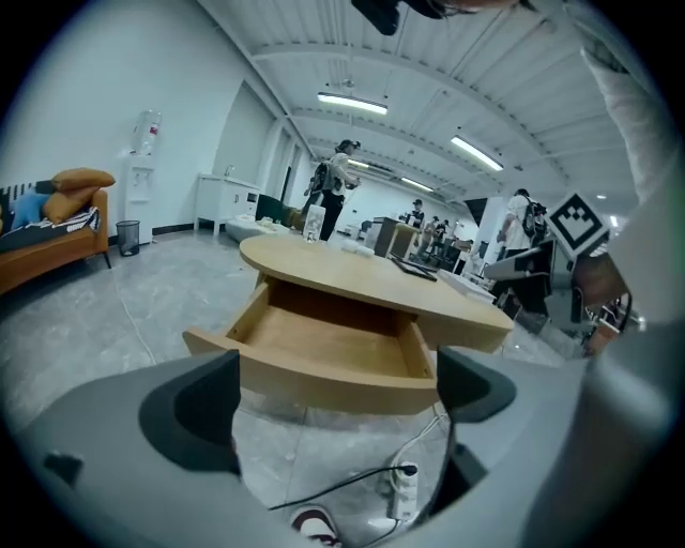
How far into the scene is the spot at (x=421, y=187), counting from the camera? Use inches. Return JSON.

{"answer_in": 188.8}

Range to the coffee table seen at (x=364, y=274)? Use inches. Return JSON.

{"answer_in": 16.9}

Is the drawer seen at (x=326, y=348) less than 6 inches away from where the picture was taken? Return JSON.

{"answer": false}

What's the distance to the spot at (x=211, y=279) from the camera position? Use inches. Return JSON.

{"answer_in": 36.8}

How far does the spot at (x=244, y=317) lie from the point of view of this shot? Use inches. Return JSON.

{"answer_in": 9.3}

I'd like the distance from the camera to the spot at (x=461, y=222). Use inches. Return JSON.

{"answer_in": 198.8}

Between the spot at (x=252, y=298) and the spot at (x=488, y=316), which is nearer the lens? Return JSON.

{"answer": "spot at (x=252, y=298)"}

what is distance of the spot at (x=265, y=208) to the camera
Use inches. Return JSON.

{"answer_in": 115.1}

